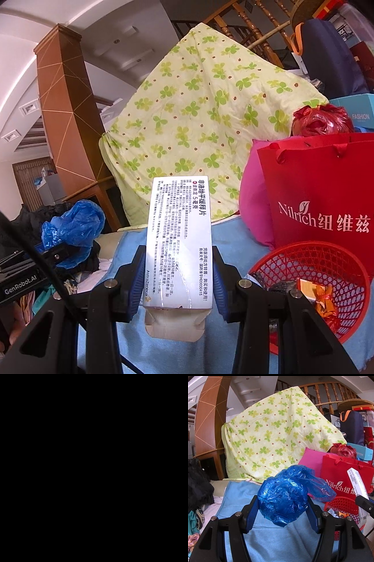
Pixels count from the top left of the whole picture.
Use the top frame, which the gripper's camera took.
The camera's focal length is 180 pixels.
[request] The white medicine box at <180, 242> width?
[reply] approx. 4.2 cm
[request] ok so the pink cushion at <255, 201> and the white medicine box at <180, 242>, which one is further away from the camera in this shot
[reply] the pink cushion
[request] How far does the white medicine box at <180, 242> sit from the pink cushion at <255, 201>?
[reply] approx. 52.0 cm
